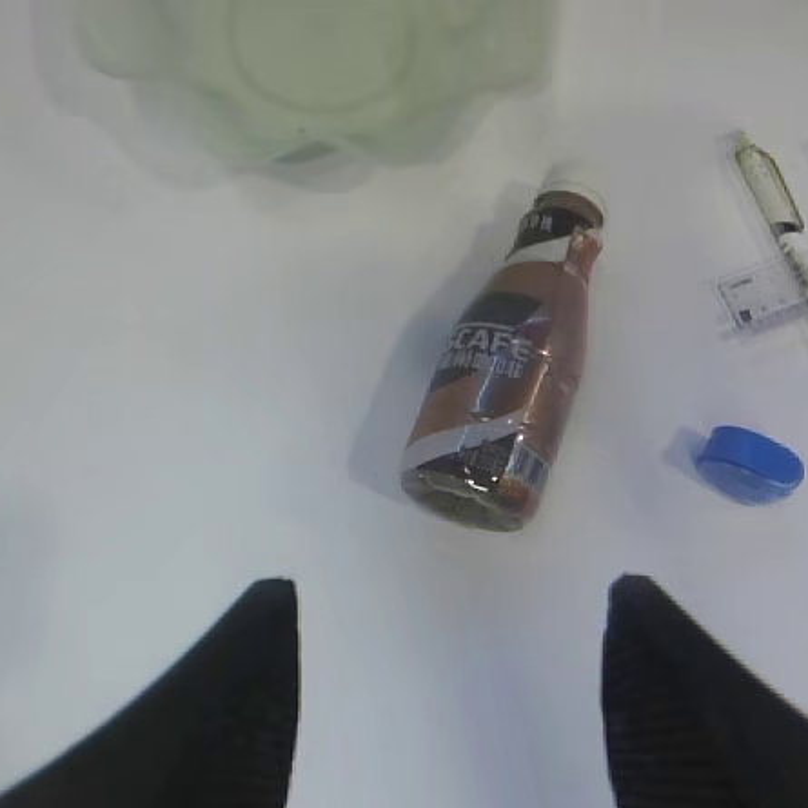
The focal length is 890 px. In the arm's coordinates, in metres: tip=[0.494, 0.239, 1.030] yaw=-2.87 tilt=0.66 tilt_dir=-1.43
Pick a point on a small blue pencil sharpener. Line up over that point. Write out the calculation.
Small blue pencil sharpener: at (756, 471)
Going straight down, the gripper lands at: (380, 661)
Offset right in the image ≈ 0.152 m
Offset up in the image ≈ 0.076 m
Image right, in the arm's axes = (cos(yaw), sin(yaw)) = (cos(-2.87), sin(-2.87)) = (-0.963, -0.268)
Image up, in the arm's axes = (-sin(yaw), cos(yaw)) = (0.268, -0.963)
Move = offset right × image right + offset up × image up = 0.152 × (-0.963, -0.268) + 0.076 × (0.268, -0.963) = (-0.126, -0.114) m
Goal = tip + move = (0.494, 0.239) + (-0.126, -0.114) = (0.368, 0.125) m
Distance to move = √((-0.126)² + (-0.114)²) = 0.170 m
Lined up before the move (within 0.02 m)? 0.170 ≥ 0.02, so no
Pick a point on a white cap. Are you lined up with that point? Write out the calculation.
White cap: at (571, 177)
Going straight down, the gripper lands at: (380, 661)
Offset right in the image ≈ 0.079 m
Offset up in the image ≈ 0.208 m
Image right, in the arm's axes = (cos(yaw), sin(yaw)) = (cos(-2.87), sin(-2.87)) = (-0.963, -0.268)
Image up, in the arm's axes = (-sin(yaw), cos(yaw)) = (0.268, -0.963)
Move = offset right × image right + offset up × image up = 0.079 × (-0.963, -0.268) + 0.208 × (0.268, -0.963) = (-0.020, -0.221) m
Goal = tip + move = (0.494, 0.239) + (-0.020, -0.221) = (0.474, 0.018) m
Distance to move = √((-0.020)² + (-0.221)²) = 0.222 m
Lined up (within 0.02 m)? 0.222 ≥ 0.02, so no
